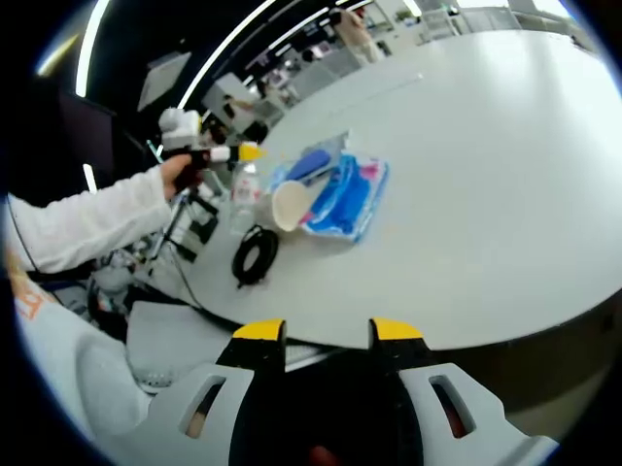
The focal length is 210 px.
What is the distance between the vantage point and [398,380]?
53 mm

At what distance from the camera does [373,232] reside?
0.23 metres

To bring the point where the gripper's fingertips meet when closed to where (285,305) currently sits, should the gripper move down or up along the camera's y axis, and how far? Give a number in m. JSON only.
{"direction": "down", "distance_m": 0.042}

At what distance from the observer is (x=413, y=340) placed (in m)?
0.08

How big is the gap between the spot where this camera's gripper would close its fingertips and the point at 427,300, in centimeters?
7.9

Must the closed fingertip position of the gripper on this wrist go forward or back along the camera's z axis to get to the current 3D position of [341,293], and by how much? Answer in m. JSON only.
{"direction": "forward", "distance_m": 0.077}

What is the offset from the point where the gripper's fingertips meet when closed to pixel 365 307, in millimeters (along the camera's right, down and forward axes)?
(30, 19, 52)

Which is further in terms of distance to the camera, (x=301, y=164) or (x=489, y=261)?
(x=301, y=164)

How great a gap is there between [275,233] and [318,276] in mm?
133

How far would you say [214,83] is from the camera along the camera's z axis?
9.562ft

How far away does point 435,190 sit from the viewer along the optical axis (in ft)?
0.67

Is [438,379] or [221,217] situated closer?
[438,379]

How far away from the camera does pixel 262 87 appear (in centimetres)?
266.4

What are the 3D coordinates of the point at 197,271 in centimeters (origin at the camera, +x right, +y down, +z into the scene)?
(-35.8, 12.7, 50.8)

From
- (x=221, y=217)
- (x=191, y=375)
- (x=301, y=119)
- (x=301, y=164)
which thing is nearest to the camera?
(x=191, y=375)

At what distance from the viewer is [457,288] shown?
0.447 ft

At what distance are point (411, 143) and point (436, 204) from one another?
13.1 centimetres

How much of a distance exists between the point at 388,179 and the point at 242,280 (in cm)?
26.8

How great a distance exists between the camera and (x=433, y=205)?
195 mm

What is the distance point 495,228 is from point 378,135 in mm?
267

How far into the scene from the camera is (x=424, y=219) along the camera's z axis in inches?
7.61

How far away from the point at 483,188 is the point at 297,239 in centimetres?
25.3

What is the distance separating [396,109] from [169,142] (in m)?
0.43

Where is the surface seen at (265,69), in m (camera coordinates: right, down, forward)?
(-1.010, -2.840, 2.801)

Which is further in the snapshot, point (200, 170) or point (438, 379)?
point (200, 170)

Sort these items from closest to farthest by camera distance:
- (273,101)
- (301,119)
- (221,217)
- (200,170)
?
1. (200,170)
2. (221,217)
3. (301,119)
4. (273,101)

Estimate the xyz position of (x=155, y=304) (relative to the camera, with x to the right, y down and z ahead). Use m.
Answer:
(-0.410, 0.191, 0.359)
